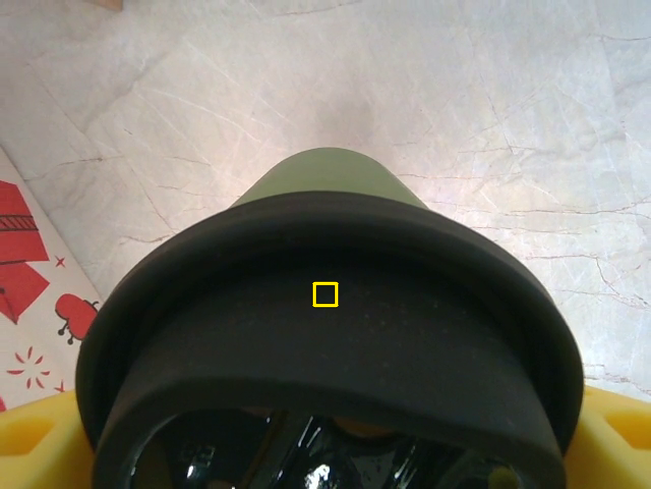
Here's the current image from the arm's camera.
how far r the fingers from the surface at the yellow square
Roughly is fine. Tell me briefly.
Something like 2 in.
